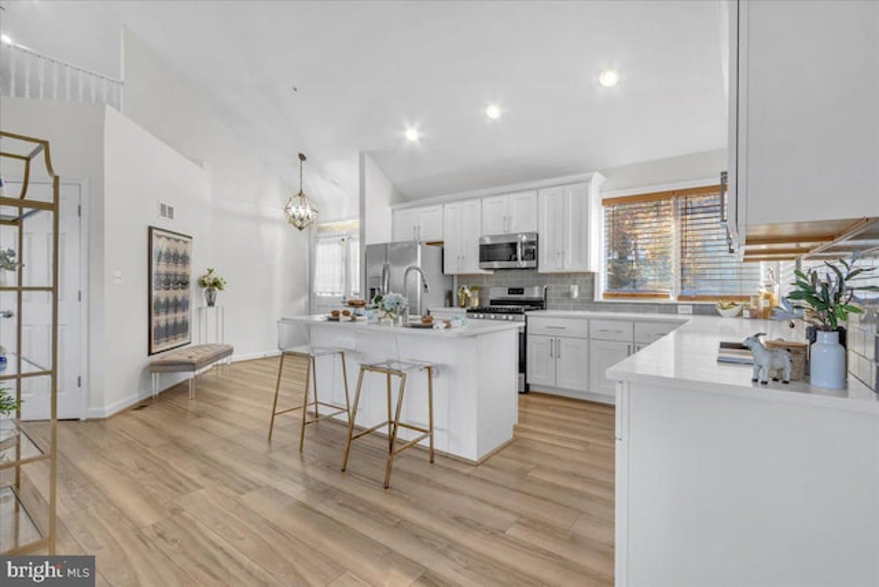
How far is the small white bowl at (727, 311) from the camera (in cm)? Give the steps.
Edges: (715, 308), (742, 308)
Actual size ≈ 24.2 cm
Size in pixels = 742 - 715 = 27 px
Focal length ≈ 420 px
Depth = focal length × actual size / size in pixels = 420 × 24.2 / 27 = 376.4 cm
